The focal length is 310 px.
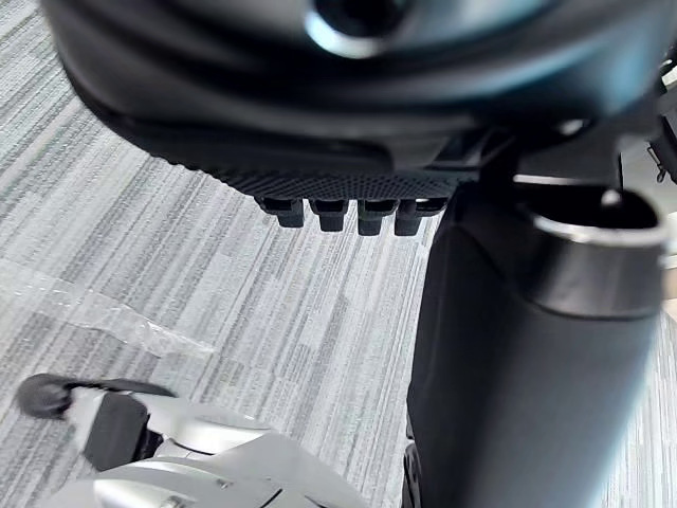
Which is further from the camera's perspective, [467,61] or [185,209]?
[185,209]

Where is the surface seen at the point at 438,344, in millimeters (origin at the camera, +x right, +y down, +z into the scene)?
(14, 12, 51)

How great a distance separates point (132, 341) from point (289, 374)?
0.928 feet

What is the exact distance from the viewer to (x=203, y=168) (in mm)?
56

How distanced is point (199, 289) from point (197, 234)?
108mm

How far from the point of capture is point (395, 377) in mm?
784

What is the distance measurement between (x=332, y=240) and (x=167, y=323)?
38.9cm

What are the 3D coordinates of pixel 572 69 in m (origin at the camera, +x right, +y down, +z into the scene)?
(0.027, -0.025, 0.038)

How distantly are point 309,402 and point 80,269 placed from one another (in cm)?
47.2

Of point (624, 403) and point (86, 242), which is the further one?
point (86, 242)

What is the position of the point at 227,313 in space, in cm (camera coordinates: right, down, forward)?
(-23.7, 8.4, 61.0)

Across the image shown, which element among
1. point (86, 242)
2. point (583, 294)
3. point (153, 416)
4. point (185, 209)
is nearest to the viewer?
point (583, 294)

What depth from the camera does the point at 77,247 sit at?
1.690ft

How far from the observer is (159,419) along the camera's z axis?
0.464 ft

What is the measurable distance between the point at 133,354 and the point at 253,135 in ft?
2.01

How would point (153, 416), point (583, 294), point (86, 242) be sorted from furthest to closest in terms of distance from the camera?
point (86, 242)
point (153, 416)
point (583, 294)

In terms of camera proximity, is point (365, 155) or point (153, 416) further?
point (153, 416)

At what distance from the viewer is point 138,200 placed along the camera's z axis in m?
0.57

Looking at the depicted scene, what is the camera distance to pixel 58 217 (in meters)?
0.51

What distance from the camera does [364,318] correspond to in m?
0.77

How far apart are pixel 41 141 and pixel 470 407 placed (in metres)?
0.75

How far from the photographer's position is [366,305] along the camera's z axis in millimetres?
785

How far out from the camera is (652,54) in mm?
38
